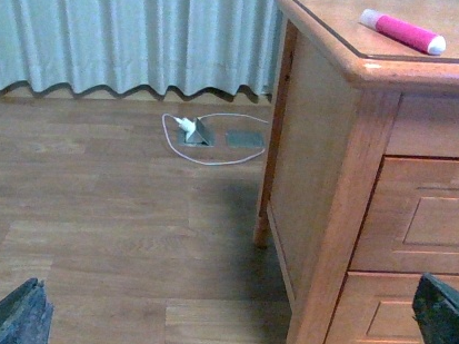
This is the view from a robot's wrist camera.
the pink marker at (x=423, y=40) lateral position vs fingertips ... right 0.201m
gripper approach distance the pink marker at (x=423, y=40) ... 0.325m
